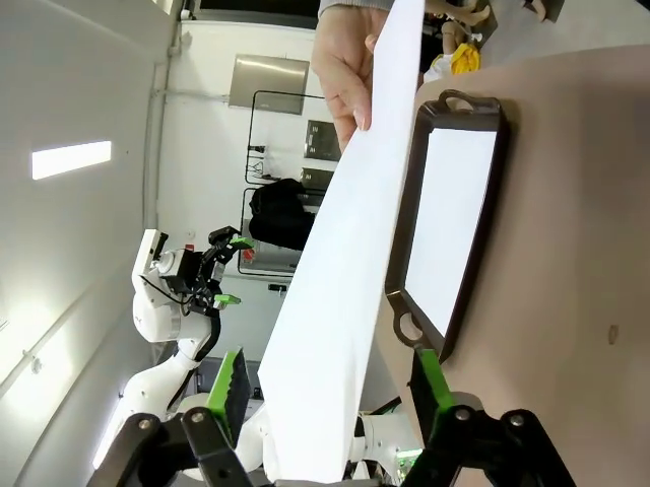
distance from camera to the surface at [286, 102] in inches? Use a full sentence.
Relative to the camera, the surface at [286, 102] sits at a depth of 133.0 inches.

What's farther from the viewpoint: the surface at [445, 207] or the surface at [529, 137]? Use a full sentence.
Between the surface at [445, 207] and the surface at [529, 137], the greater distance from the camera belongs to the surface at [445, 207].

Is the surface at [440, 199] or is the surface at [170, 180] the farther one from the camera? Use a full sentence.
Of the two, the surface at [440, 199] and the surface at [170, 180], the farther is the surface at [170, 180].

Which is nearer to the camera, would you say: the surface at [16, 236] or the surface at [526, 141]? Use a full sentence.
For the surface at [16, 236] versus the surface at [526, 141], closer to the camera is the surface at [526, 141].

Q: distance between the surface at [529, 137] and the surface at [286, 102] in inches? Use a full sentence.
The actual distance between the surface at [529, 137] and the surface at [286, 102] is close to 133.9 inches.

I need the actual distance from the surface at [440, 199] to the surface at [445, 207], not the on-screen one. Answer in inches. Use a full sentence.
The actual distance between the surface at [440, 199] and the surface at [445, 207] is close to 0.9 inches.

